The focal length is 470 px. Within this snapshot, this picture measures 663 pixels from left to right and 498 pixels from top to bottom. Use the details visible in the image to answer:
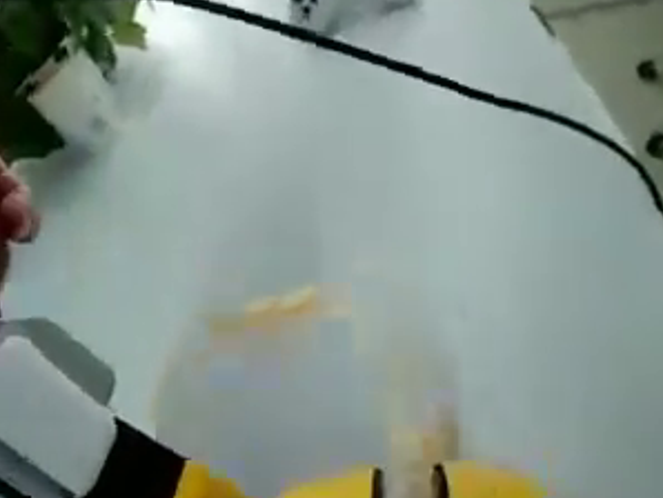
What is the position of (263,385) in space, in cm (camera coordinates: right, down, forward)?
(-3.7, 7.2, 24.2)

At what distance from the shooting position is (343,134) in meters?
0.331

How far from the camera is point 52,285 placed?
14.71 inches

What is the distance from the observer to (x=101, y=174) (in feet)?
1.451

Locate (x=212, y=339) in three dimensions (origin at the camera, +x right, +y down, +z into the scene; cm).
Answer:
(-7.1, 5.3, 27.2)

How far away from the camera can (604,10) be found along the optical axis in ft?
4.626

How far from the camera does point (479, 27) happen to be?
35.5 cm

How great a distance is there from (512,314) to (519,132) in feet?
0.413

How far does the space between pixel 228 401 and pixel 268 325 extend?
0.048 metres

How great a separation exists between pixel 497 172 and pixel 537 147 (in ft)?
0.103

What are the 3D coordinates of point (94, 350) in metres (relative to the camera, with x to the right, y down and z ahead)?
(-0.173, 0.072, 0.307)

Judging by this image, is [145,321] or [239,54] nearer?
[145,321]

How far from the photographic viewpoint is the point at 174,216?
35.1 centimetres

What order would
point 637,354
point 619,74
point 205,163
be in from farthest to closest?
point 619,74
point 205,163
point 637,354

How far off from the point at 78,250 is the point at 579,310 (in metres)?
0.392

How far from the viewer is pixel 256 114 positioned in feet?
1.269

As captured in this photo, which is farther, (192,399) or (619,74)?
(619,74)

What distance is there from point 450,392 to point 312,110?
0.245m

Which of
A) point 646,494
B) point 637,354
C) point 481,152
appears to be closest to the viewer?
point 646,494

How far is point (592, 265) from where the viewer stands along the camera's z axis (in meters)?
0.209

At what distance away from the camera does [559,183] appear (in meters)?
0.242

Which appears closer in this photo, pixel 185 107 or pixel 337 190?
pixel 337 190

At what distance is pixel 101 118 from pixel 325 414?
46.7 centimetres
